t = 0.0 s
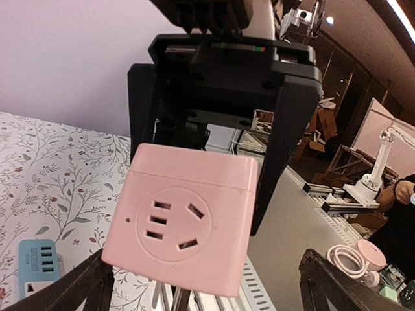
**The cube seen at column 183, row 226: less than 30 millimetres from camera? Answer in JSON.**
{"answer": false}

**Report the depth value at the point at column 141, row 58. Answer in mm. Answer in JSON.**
{"answer_mm": 589}

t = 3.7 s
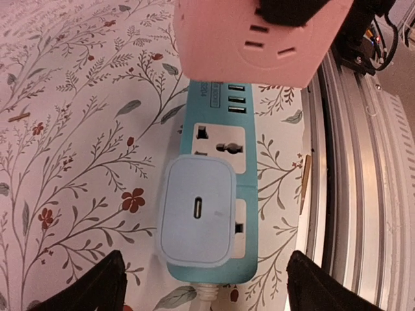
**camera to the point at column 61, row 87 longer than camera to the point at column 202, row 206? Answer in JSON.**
{"answer": true}

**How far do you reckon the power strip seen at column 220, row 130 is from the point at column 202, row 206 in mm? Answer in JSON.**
{"answer_mm": 76}

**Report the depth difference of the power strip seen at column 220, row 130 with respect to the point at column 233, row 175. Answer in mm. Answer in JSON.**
{"answer_mm": 60}

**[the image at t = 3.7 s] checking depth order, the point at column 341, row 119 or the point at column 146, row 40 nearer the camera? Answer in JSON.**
{"answer": "point at column 341, row 119"}

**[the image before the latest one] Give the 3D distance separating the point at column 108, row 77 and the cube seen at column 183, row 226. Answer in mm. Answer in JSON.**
{"answer_mm": 628}

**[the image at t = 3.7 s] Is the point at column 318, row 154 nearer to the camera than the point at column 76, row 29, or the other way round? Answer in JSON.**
{"answer": "point at column 318, row 154"}

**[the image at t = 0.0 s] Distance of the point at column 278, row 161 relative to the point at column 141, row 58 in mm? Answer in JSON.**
{"answer_mm": 605}

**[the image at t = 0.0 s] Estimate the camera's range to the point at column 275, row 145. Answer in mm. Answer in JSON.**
{"answer_mm": 98}

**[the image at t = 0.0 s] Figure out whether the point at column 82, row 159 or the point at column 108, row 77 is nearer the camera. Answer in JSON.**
{"answer": "point at column 82, row 159"}

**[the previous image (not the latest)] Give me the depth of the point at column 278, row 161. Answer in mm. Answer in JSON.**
{"answer_mm": 98}

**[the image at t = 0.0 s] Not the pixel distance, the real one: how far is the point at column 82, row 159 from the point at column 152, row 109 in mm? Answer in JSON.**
{"answer_mm": 404}

